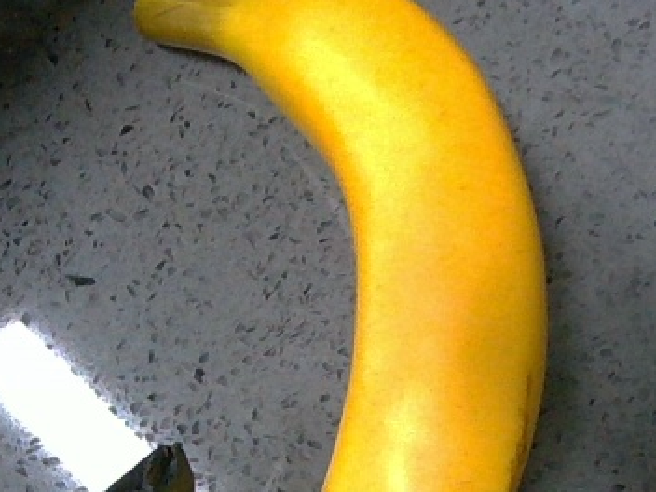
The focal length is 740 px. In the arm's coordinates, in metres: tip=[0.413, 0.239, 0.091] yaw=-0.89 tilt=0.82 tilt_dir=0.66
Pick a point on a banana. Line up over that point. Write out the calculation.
Banana: pixel (429, 304)
Where the gripper would land: (449, 471)
Error right in the image ≈ -0.004 m
Error up in the image ≈ 0.029 m
Image right, in the arm's axes = (cos(yaw), sin(yaw)) = (cos(-0.89), sin(-0.89)) = (0.629, -0.777)
Image up, in the arm's axes = (-sin(yaw), cos(yaw)) = (0.777, 0.629)
Move = error right × image right + error up × image up = -0.004 × (0.629, -0.777) + 0.029 × (0.777, 0.629) = (0.020, 0.021) m
Goal = tip + move = (0.413, 0.239) + (0.020, 0.021) = (0.433, 0.260) m
Distance to move = √(0.020² + 0.021²) = 0.029 m
Lined up already (within 0.02 m)? 0.029 ≥ 0.02, so no
